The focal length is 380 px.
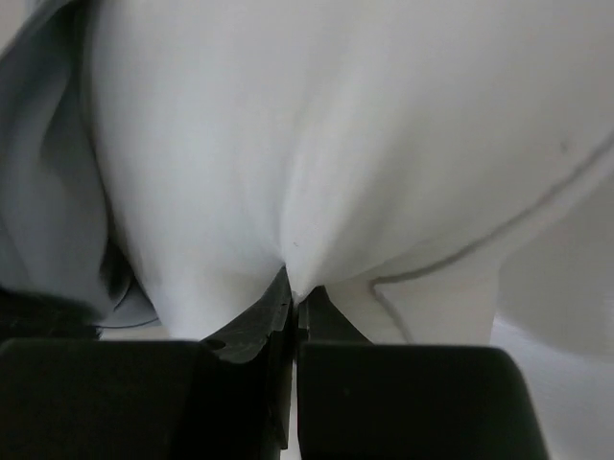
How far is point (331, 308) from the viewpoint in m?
0.10

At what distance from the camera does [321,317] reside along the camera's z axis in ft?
0.31

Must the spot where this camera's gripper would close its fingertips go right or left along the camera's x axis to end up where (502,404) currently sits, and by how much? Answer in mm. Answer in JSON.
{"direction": "right", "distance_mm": 21}

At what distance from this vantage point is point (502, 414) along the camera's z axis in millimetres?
30

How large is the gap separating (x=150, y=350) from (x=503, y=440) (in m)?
0.03

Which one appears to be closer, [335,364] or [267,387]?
[335,364]

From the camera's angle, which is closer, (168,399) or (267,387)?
(168,399)

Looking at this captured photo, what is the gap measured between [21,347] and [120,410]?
0.49 inches

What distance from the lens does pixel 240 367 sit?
4.2 centimetres

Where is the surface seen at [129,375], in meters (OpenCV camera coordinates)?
(-0.016, 0.013, 0.032)

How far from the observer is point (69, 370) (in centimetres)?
3.3

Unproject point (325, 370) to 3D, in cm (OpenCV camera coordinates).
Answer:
(0.1, 1.2, 3.2)

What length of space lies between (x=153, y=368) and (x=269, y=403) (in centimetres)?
2.9

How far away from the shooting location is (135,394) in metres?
0.03

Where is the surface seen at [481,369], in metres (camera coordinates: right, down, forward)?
(0.014, 0.012, 0.032)

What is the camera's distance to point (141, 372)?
0.03m

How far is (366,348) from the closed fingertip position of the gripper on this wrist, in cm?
11.6

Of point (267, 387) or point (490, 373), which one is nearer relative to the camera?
point (490, 373)

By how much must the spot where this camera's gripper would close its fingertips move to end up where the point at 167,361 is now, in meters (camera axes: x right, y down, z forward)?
(-0.007, -0.007, -0.116)

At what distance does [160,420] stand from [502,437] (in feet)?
0.09

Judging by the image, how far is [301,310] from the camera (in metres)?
0.10

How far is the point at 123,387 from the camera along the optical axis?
32 mm
